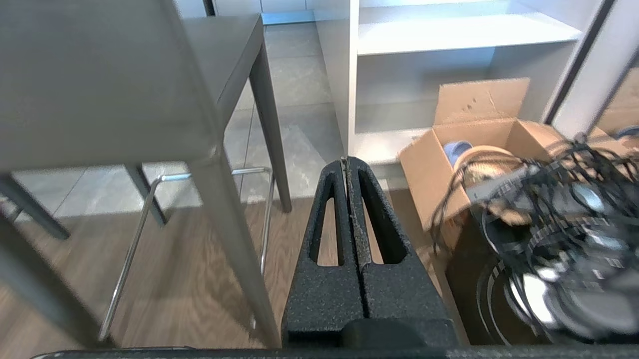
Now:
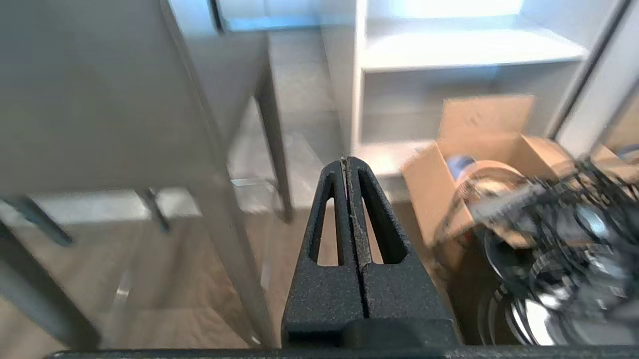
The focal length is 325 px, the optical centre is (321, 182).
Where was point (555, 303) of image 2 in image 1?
[553, 275]
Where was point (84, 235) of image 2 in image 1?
[81, 228]
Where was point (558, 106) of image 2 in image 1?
[553, 90]
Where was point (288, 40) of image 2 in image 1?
[284, 35]
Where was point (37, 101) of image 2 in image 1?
[28, 66]
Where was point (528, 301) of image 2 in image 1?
[526, 275]
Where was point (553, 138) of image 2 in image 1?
[548, 123]
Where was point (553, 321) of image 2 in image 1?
[551, 294]
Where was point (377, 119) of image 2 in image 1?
[373, 108]
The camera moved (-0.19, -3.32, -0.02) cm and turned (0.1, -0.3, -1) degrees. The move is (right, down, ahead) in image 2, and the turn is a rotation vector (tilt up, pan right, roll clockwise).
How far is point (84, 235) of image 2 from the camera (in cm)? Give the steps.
Match in image 1: (81, 228)
Lens distortion: small
With the camera's turn undone = (81, 228) rotated by (-0.1, 0.3, 1) degrees = (83, 224)
Parallax in y = 224 − 235 = -11 px
Pixels from centre = 224 − 182 = 42 px
Depth = (focal length × move down − pixels from centre × move ahead) / parallax = (325 × (-3.32) − 42 × (-0.02)) / (-11) = (-1079 − (-0.84)) / (-11) = -1078.16 / (-11) = 98.0 cm
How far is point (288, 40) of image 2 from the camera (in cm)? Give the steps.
Match in image 1: (284, 35)
Lens distortion: small
With the camera's turn undone = (284, 35) rotated by (-0.1, 0.3, 1) degrees = (288, 35)
Parallax in y = 35 − 40 = -5 px, too small to triangulate
Estimated depth ≈ 207.4 cm
